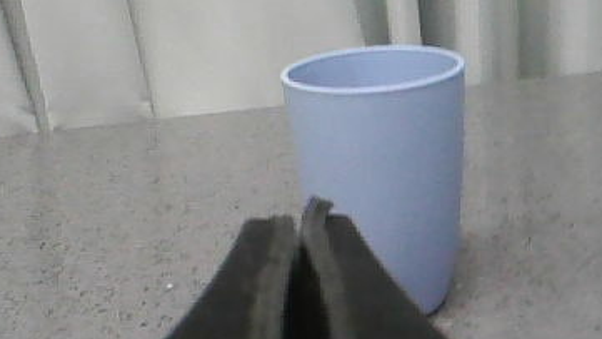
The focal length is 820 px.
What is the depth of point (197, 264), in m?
0.419
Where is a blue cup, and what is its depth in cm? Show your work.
Position in the image: (377, 112)
Opposite edges: (301, 178), (461, 178)
Span in the image = 461 - 301 = 160 px
True span ~ 6.6 cm
Depth = focal length * true span / span in the image = 820 * 6.6 / 160 = 33.8 cm
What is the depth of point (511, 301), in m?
0.356
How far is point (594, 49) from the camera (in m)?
0.722
